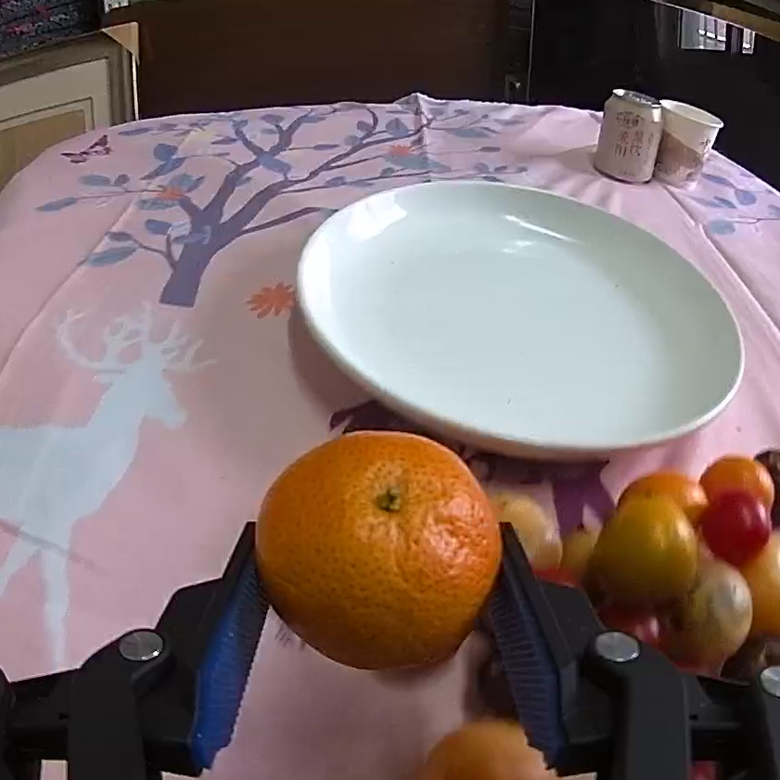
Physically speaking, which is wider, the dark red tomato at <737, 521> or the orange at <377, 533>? the orange
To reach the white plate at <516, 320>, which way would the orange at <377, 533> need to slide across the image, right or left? right
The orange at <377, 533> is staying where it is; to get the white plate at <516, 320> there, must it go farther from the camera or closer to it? closer
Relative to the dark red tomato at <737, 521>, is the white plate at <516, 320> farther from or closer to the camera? farther
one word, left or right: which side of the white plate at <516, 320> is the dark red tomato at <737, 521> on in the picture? right
